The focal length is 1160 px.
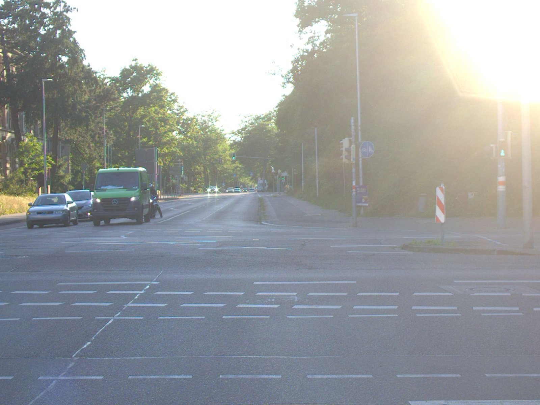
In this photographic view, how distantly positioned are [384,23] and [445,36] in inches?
109

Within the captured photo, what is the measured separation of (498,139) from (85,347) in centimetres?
3603

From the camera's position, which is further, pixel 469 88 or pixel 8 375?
pixel 469 88

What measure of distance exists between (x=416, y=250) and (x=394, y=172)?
77.1 feet

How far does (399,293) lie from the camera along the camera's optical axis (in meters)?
15.7

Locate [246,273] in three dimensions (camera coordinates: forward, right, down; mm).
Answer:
(19440, -399, 1190)

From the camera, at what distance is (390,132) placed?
48.7 meters

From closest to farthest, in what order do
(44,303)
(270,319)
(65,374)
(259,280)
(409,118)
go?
1. (65,374)
2. (270,319)
3. (44,303)
4. (259,280)
5. (409,118)

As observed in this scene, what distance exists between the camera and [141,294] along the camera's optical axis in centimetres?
1593

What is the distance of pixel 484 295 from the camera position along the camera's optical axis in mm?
15336

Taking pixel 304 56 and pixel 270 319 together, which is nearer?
pixel 270 319

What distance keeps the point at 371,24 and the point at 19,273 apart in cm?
3382

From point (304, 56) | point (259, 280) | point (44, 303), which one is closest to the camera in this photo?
point (44, 303)

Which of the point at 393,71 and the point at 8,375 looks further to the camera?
the point at 393,71

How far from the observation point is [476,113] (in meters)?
42.8

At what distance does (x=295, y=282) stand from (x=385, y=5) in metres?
34.6

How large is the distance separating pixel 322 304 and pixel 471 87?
103 ft

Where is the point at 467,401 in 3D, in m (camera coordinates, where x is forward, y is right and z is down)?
(8.09, 1.38, 1.38)

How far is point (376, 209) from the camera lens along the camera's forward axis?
50015 mm

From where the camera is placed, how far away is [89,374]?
364 inches

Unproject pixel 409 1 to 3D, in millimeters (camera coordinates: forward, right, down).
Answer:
(51414, 6194, -8887)

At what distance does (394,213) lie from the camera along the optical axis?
48.2m

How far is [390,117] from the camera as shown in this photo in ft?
163
